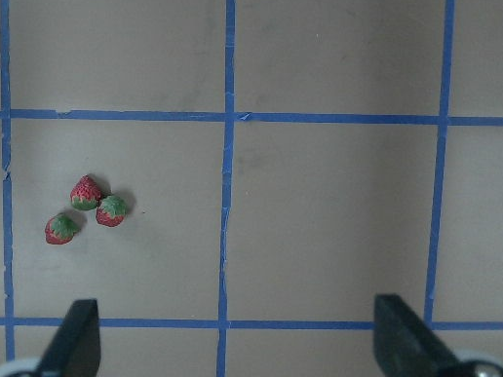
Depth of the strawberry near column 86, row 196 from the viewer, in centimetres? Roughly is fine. roughly 47 cm
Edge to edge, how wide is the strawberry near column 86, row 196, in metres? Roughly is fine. roughly 0.03 m
